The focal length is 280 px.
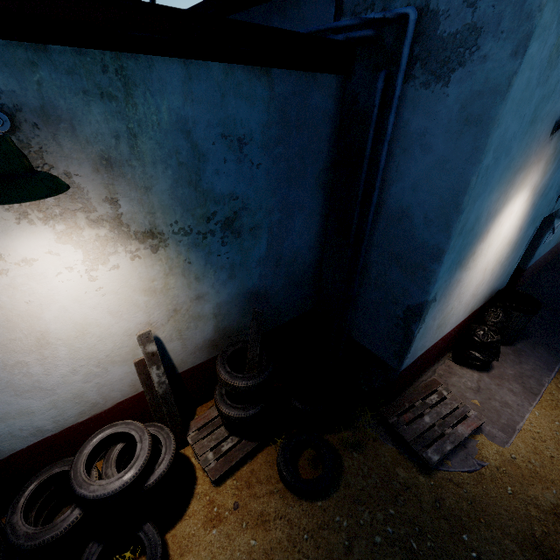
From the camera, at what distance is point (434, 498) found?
320cm

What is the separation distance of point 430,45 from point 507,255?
11.4ft

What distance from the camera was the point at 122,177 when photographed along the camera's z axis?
86.7 inches

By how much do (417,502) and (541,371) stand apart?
3.46 metres

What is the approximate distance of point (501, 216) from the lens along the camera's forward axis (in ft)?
10.8

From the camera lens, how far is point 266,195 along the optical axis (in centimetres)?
310

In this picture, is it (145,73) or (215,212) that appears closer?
(145,73)

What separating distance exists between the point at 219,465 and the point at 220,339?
1.45m

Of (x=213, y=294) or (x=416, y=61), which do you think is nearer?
(x=416, y=61)

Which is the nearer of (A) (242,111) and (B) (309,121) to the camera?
(A) (242,111)

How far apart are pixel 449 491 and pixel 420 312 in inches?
84.0

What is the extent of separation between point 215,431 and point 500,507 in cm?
340

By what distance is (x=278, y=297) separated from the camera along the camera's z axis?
402cm

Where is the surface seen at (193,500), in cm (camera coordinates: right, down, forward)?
(-95, 244, 309)

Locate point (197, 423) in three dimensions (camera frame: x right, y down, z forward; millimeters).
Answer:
(-1088, 1894, 3684)

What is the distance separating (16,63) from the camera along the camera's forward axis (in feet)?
5.34

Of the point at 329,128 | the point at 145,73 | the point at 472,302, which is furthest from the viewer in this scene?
the point at 472,302

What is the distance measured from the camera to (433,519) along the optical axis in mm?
3035

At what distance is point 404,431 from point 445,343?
1743mm

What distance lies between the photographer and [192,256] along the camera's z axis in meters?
2.89

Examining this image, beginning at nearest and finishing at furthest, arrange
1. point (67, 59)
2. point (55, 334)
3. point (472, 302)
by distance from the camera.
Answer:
point (67, 59) < point (55, 334) < point (472, 302)

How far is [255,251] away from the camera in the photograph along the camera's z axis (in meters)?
3.37

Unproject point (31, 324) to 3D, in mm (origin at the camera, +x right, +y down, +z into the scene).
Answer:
(-2026, 361, 2287)
